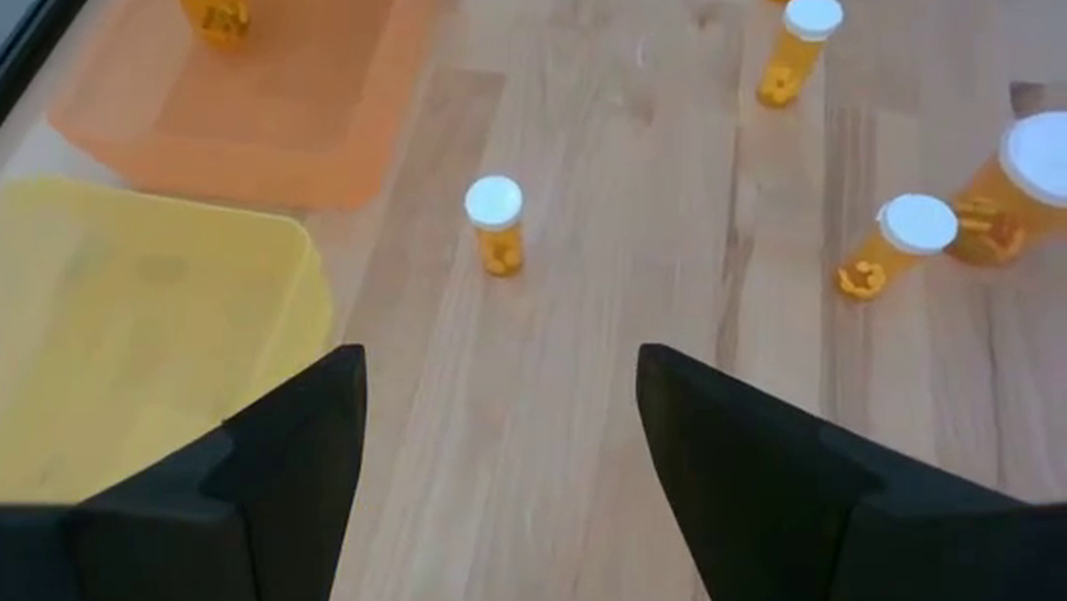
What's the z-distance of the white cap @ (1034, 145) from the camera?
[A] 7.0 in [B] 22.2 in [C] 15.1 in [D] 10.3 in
[D]
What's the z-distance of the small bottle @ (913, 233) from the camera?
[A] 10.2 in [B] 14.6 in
[A]
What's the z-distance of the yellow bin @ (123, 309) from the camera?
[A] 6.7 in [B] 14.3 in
[B]
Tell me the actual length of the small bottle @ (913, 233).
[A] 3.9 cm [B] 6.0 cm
[B]
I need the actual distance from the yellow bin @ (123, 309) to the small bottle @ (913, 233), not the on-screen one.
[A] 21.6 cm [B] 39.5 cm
[B]
